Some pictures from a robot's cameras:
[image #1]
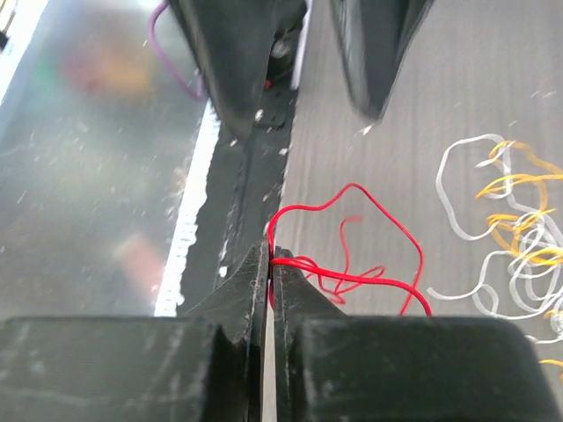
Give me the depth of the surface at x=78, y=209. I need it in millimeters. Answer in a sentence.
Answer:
The surface at x=78, y=209 has a depth from the camera of 514 mm.
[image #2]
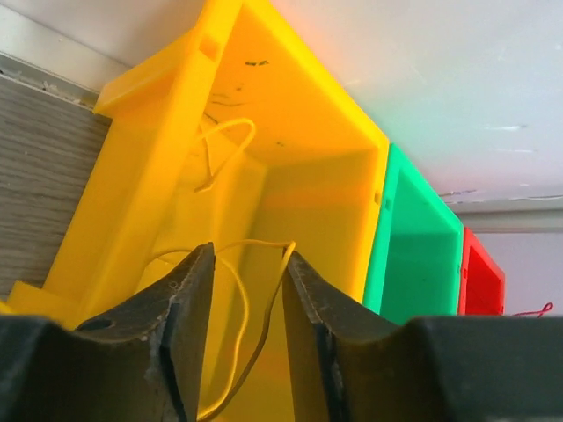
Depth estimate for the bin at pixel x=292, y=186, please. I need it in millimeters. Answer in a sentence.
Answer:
The image puts the bin at pixel x=292, y=186 at a depth of 220 mm.
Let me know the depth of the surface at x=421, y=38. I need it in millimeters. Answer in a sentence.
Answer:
Seen from the camera, the surface at x=421, y=38 lies at a depth of 160 mm.
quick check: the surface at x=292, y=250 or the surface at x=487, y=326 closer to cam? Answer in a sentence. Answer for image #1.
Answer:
In the depth comparison of the surface at x=292, y=250 and the surface at x=487, y=326, the closer one is the surface at x=487, y=326.
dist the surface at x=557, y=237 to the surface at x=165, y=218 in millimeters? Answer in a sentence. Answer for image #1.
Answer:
The distance from the surface at x=557, y=237 to the surface at x=165, y=218 is 476 mm.
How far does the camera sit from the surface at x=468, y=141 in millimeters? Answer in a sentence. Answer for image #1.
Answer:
Along the camera's viewing axis, the surface at x=468, y=141 is 493 mm out.
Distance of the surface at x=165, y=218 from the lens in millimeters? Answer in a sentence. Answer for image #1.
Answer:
The depth of the surface at x=165, y=218 is 496 mm.
